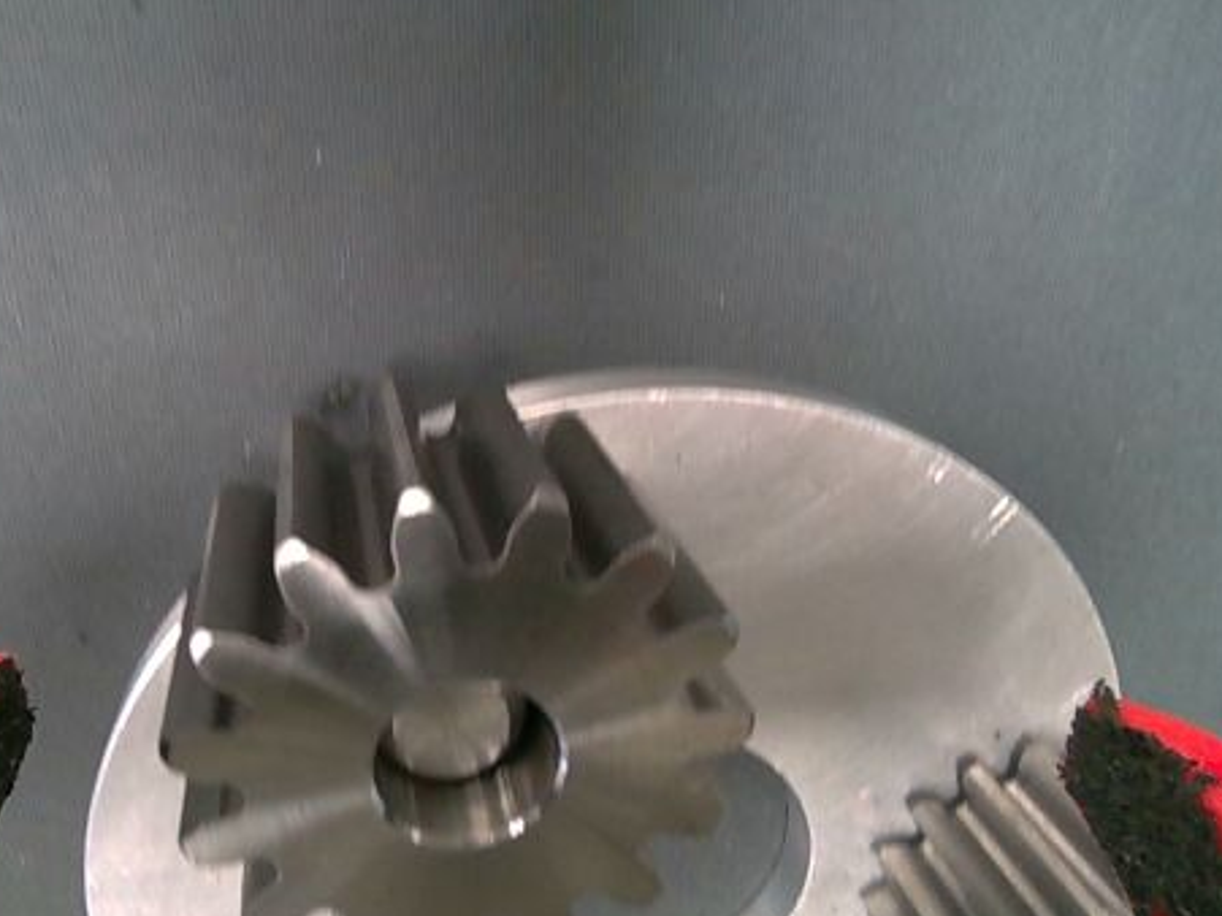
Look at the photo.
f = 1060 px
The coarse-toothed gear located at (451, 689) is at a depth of 8 cm.
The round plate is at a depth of 12 cm.
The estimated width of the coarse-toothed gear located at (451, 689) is 5 cm.
